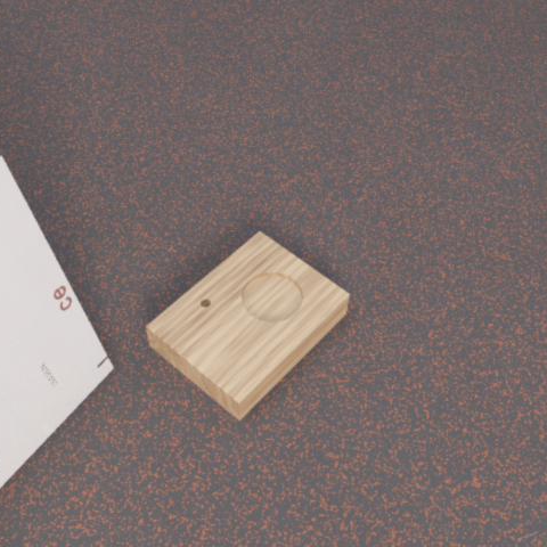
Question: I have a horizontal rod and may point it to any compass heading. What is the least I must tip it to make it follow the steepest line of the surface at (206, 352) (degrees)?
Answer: 0

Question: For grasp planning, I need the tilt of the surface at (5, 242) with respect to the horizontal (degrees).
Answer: 77

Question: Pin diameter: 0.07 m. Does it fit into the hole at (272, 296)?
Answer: No

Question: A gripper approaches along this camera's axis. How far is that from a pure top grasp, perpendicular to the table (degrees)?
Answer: 37

